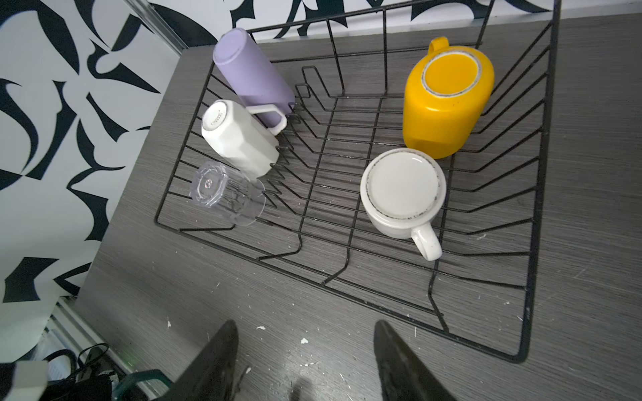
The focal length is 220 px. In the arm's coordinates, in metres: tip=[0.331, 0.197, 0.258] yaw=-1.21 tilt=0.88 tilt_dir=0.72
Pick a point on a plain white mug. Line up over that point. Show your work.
Plain white mug: at (404, 178)
Where the gripper would land: (380, 301)
Offset right in the picture ~ 0.048 m
Offset up in the picture ~ 0.113 m
Picture right, in the arm's axes = (cos(yaw), sin(yaw)) = (cos(-1.21), sin(-1.21)) = (0.353, -0.936)
Picture up, in the arm's axes = (-sin(yaw), cos(yaw)) = (0.936, 0.353)
Move = offset right * picture right + offset up * picture up = 0.048 * (0.353, -0.936) + 0.113 * (0.936, 0.353) = (0.123, -0.005) m
New position = tip + move = (0.331, 0.197) + (0.123, -0.005) = (0.454, 0.192) m
Length of the move = sqrt(0.123**2 + (-0.005)**2) = 0.123 m
Lined up to begin with (within 0.02 m)? 0.123 >= 0.02, so no
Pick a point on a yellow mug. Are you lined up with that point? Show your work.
Yellow mug: at (451, 80)
Where the gripper would land: (380, 301)
Offset right in the picture ~ 0.102 m
Offset up in the picture ~ 0.197 m
Picture right, in the arm's axes = (cos(yaw), sin(yaw)) = (cos(-1.21), sin(-1.21)) = (0.353, -0.936)
Picture up, in the arm's axes = (-sin(yaw), cos(yaw)) = (0.936, 0.353)
Move = offset right * picture right + offset up * picture up = 0.102 * (0.353, -0.936) + 0.197 * (0.936, 0.353) = (0.220, -0.026) m
New position = tip + move = (0.331, 0.197) + (0.220, -0.026) = (0.551, 0.171) m
Length of the move = sqrt(0.220**2 + (-0.026)**2) = 0.222 m
Lined up (within 0.02 m)? 0.222 >= 0.02, so no
